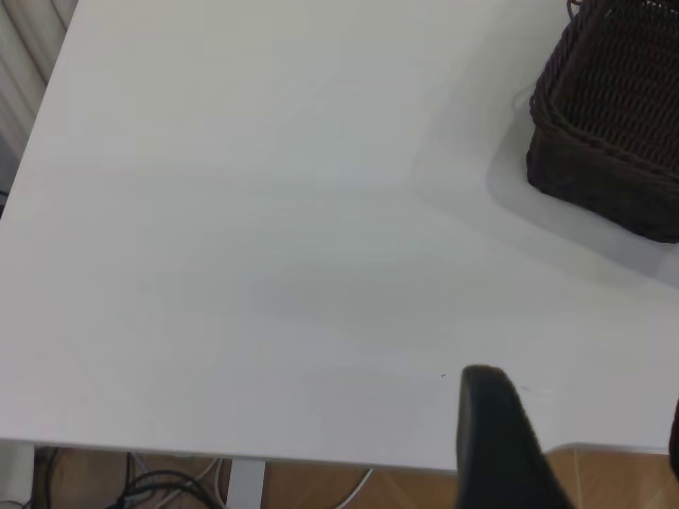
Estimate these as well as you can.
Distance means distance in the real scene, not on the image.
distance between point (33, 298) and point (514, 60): 46 cm
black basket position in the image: (615, 118)
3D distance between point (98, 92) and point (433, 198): 31 cm
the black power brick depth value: no black power brick visible
